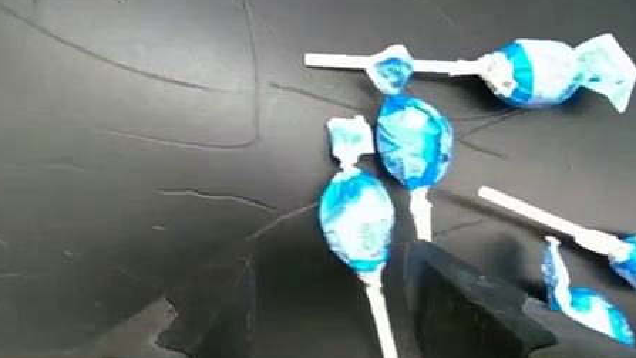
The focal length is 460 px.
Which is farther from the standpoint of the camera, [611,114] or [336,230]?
[611,114]

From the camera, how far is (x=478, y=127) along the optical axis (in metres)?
0.140

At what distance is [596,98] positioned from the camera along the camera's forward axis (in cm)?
14.5

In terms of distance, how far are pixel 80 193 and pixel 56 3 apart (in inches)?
2.13

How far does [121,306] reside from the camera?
0.125 metres

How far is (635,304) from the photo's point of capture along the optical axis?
0.146 metres

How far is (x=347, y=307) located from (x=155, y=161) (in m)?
0.069

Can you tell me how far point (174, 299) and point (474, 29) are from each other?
0.382ft

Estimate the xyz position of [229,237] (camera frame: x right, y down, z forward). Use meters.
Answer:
(-0.025, 0.017, 0.129)

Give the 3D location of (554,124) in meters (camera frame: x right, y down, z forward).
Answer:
(0.070, -0.016, 0.143)

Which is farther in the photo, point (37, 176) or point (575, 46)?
point (575, 46)

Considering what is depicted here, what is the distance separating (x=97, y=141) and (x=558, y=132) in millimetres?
135

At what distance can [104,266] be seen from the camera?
124mm

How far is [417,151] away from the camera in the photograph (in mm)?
125

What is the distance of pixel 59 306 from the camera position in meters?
0.122

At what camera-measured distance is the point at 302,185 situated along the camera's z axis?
0.435 feet

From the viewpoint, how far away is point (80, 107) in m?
0.125

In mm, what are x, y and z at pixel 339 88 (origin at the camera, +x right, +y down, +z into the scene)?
(6, -26, 135)

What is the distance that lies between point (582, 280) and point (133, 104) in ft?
0.465

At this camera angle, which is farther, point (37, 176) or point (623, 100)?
point (623, 100)

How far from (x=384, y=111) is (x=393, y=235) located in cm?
3.6
